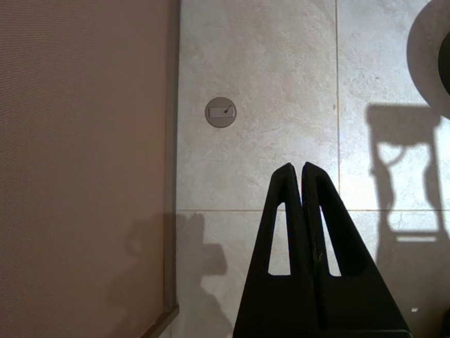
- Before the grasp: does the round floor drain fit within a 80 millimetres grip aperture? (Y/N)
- Y
